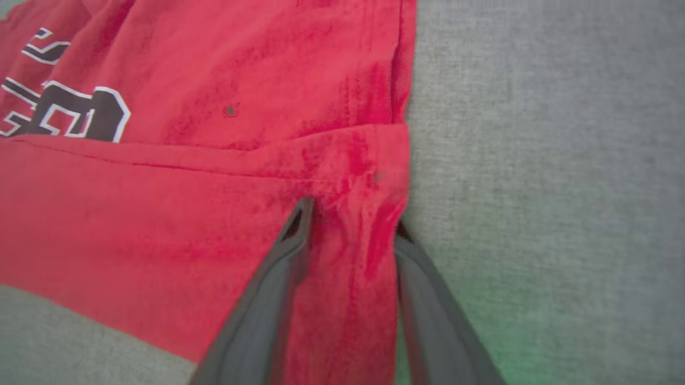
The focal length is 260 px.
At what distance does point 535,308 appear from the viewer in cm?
8.1

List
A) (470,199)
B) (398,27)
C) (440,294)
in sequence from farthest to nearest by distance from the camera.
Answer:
(398,27), (470,199), (440,294)

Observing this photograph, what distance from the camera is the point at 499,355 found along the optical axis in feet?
0.263

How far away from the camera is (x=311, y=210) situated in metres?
0.097

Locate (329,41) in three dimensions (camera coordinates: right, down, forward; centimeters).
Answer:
(-0.6, -7.0, 12.3)

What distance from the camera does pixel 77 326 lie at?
0.373 ft

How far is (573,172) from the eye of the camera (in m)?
0.089

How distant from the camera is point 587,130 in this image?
0.092 meters

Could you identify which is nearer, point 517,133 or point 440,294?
point 440,294

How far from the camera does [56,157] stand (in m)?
0.135

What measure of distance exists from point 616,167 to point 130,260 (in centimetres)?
19.7

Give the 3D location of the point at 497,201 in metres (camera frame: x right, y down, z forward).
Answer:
(0.055, 0.004, 0.091)

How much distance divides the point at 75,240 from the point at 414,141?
165 mm

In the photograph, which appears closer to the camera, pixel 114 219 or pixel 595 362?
pixel 595 362

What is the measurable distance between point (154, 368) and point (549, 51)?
207 mm

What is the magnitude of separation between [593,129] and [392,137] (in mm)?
73

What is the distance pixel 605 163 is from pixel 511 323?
0.213ft

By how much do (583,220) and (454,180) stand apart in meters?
0.043

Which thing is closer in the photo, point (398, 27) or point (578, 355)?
point (578, 355)

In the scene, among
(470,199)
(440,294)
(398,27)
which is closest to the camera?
(440,294)

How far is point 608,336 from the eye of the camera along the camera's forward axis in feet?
0.248

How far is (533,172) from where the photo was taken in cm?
9.1

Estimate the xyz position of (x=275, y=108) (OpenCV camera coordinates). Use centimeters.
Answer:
(-3.0, -3.7, 12.0)
